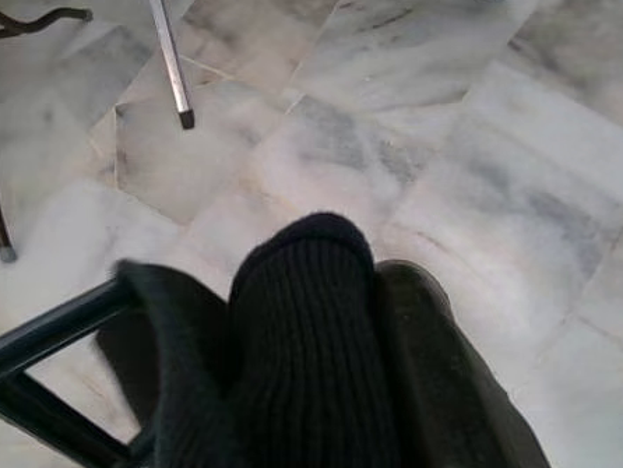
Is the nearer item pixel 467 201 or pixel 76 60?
pixel 467 201

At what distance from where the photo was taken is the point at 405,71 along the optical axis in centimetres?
100.0

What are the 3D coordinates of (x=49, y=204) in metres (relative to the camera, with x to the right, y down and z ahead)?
(-0.462, -0.052, 0.958)

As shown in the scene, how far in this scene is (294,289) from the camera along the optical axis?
71 millimetres

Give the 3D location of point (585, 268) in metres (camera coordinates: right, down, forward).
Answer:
(0.366, 0.048, 0.792)

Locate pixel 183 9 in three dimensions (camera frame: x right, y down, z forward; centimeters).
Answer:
(-26.9, -46.9, 117.4)

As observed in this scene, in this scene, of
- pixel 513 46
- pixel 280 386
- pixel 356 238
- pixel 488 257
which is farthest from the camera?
pixel 513 46

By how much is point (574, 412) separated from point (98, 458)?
28.31 inches

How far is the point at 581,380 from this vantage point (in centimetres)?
72.2

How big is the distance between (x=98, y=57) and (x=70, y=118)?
160 mm

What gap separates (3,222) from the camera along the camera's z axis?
885 mm

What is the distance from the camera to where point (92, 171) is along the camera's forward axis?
983mm

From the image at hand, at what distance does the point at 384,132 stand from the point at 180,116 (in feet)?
1.171

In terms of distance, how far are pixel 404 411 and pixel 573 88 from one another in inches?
39.29

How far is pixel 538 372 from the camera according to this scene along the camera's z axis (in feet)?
2.399

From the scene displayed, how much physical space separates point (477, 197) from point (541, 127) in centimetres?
16.2

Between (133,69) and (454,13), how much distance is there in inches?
24.20

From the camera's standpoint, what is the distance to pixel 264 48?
107.8cm

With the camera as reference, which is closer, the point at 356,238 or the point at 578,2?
the point at 356,238

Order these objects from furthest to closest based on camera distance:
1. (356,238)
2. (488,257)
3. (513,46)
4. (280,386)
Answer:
(513,46)
(488,257)
(356,238)
(280,386)

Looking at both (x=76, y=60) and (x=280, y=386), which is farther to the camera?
(x=76, y=60)

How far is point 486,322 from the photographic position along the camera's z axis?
2.525ft

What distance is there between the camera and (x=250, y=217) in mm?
894
